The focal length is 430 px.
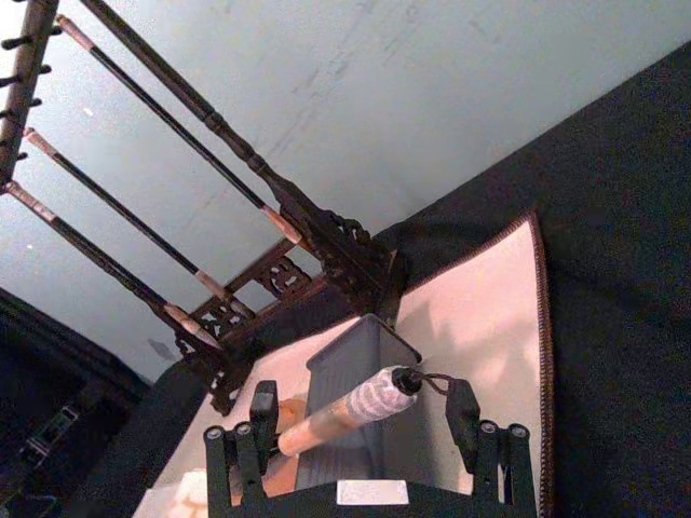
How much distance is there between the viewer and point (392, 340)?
0.266 meters

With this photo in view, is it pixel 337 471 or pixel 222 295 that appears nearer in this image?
pixel 337 471

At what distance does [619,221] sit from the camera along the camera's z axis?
0.754 feet

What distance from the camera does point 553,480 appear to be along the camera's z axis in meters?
0.160

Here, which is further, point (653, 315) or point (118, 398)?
point (118, 398)

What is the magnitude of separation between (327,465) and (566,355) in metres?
0.124

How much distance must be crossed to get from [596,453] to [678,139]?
19.1cm

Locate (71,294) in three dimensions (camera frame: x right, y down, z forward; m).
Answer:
(-0.579, 0.074, 0.901)

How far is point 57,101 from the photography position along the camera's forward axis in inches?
21.45

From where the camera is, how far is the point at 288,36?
0.398 m

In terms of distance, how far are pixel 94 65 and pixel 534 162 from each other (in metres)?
0.492

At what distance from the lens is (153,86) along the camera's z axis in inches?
19.08

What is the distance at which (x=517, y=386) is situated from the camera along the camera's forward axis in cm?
20.4

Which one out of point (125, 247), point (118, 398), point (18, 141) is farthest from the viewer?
point (118, 398)

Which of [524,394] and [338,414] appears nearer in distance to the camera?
[338,414]

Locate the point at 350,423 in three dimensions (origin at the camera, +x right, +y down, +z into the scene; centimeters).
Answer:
(0.3, 6.2, 16.0)

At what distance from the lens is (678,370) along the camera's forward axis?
0.158 metres

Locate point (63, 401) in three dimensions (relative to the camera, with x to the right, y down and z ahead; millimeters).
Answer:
(-650, 332, 978)

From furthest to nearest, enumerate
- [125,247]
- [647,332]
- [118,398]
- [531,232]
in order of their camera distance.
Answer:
1. [118,398]
2. [125,247]
3. [531,232]
4. [647,332]

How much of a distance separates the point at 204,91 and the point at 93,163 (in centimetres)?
24.9

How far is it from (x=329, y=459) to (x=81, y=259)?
77.4cm

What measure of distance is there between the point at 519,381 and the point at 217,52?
1.356ft

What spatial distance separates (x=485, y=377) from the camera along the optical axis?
0.224 meters
